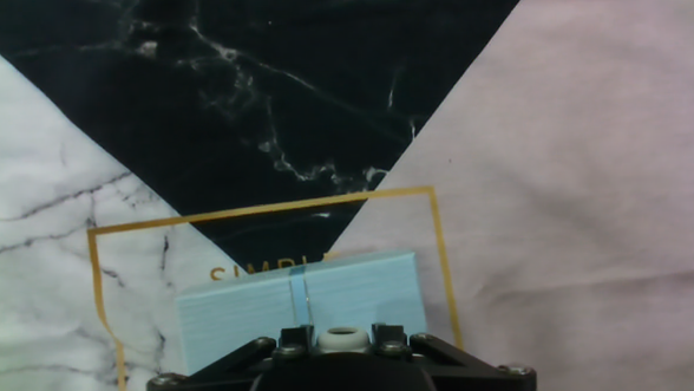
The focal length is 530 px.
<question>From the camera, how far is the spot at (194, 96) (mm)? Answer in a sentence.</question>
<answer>The spot at (194, 96) sits about 398 millimeters away.</answer>
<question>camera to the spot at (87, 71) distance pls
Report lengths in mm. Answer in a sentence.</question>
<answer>I'd say 394 millimeters.</answer>
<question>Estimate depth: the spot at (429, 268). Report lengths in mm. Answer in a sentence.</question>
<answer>It's roughly 405 millimeters from the lens.</answer>
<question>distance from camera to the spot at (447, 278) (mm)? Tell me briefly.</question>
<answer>Somewhere near 406 millimeters.</answer>
